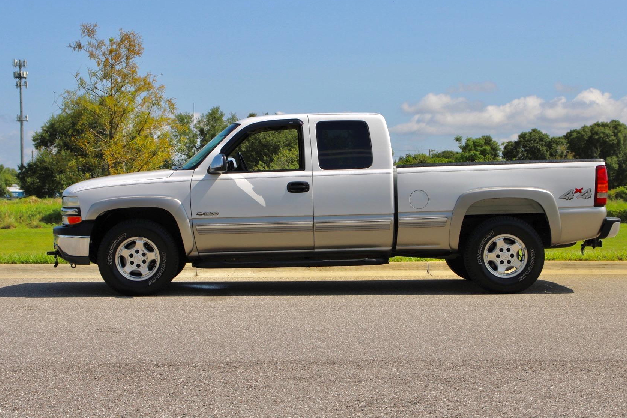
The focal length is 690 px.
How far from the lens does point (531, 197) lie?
320 inches

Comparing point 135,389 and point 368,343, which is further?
point 368,343

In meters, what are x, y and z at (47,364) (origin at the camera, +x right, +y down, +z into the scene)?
(-1.91, 1.12, 4.94)

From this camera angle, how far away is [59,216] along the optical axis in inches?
1258

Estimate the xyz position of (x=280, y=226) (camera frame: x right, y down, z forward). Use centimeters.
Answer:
(-39, 21, 808)

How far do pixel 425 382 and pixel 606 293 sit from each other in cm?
466

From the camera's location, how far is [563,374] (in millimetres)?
4721

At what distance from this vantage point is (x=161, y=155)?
1005 inches

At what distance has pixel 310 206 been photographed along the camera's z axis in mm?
8087

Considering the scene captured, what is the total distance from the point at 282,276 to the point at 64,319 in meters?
3.90

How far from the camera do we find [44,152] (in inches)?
2693

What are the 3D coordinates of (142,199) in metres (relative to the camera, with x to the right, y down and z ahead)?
(-1.97, -0.11, 7.99)

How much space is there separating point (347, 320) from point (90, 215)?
340cm

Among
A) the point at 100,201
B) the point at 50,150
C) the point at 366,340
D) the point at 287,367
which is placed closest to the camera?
the point at 287,367

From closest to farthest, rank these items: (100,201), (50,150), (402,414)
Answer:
(402,414)
(100,201)
(50,150)

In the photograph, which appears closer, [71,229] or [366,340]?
[366,340]

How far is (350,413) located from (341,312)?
3.12m

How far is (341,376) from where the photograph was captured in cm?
466

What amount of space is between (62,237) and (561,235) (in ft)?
19.4

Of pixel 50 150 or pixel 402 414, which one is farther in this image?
pixel 50 150

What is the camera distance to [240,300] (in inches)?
309

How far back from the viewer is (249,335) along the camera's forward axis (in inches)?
233

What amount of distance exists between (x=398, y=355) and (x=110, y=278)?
13.6 feet
